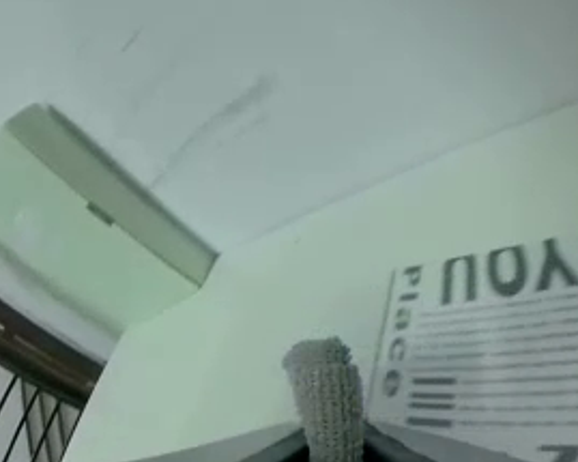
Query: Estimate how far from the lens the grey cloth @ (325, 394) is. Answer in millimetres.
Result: 84 mm
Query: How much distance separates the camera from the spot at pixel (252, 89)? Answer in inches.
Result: 11.3 in
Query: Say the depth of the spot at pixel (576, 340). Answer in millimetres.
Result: 80 mm
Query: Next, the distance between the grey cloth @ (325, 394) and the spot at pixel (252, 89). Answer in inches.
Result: 10.7 in
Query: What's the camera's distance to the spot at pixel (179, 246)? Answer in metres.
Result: 0.439 m
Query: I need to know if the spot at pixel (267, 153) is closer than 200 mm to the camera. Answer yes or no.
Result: No
